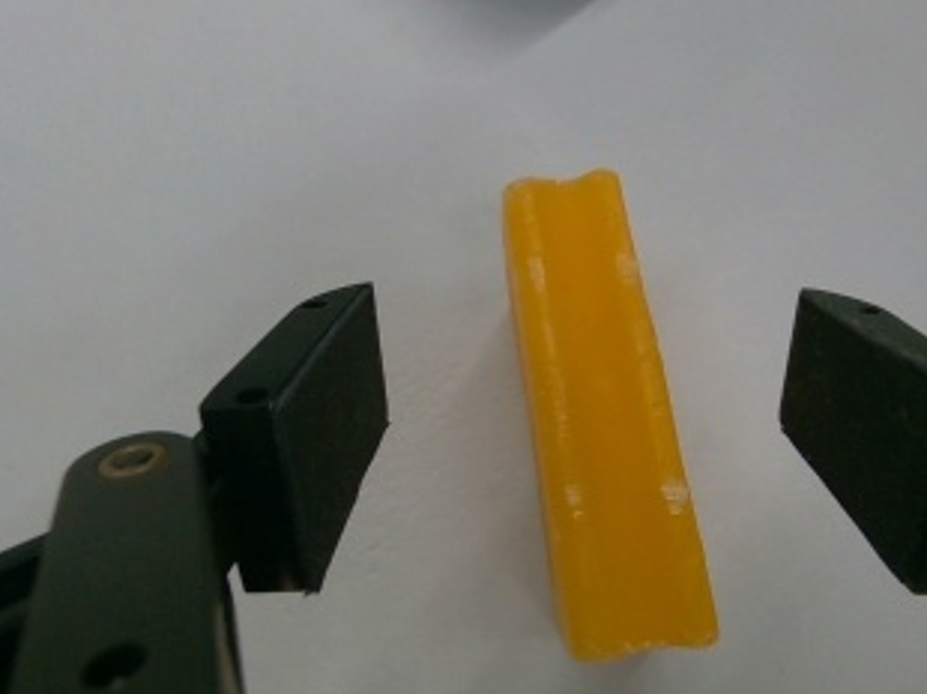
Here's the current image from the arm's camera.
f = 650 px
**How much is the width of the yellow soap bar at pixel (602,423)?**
Something like 0.030 m.

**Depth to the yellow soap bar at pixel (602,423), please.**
It's about 0.135 m away.

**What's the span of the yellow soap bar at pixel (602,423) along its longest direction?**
Around 0.104 m, longest side.

